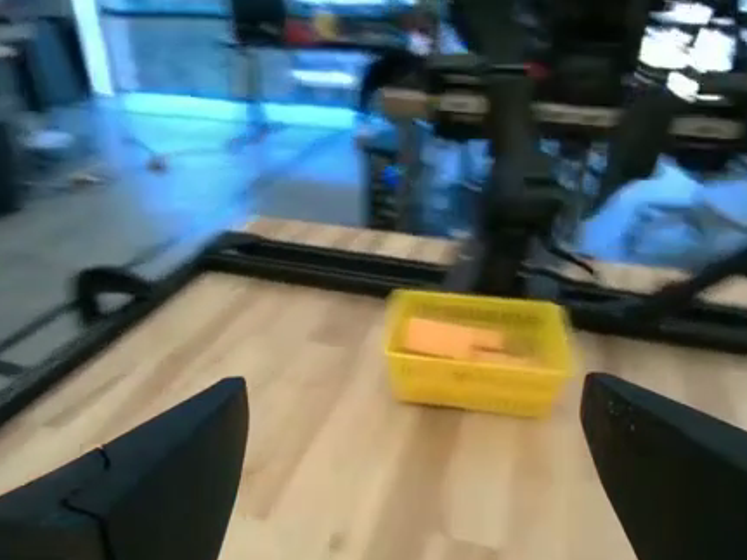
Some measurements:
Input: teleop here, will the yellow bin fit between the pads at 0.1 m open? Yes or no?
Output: No.
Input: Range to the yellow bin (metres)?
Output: About 0.454 m.
